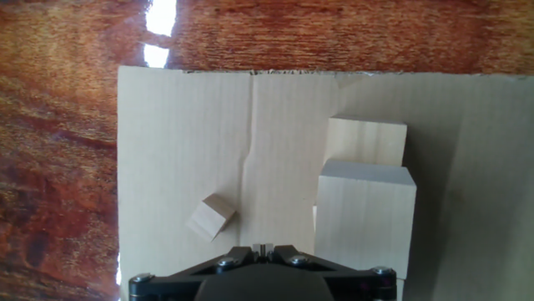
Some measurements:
Question: Suppose both were swapped for identical balls at the same spots. Which ball would appear tinier, the plain pale wooden cube at (214,212) or the block at (365,192)?
Answer: the plain pale wooden cube

Question: A hand reaching in from which edge of the photo is more likely to knock the block at (365,192), right or left?
Answer: right

Question: If you flipped this picture across its vertical axis, on which side of the plain pale wooden cube at (214,212) would the block at (365,192) be: left or right?
Answer: left

Question: Which fits the blank to make this false, farther from or closer to: 'the plain pale wooden cube at (214,212) is ___ the camera than the block at (365,192)'?
Answer: closer to

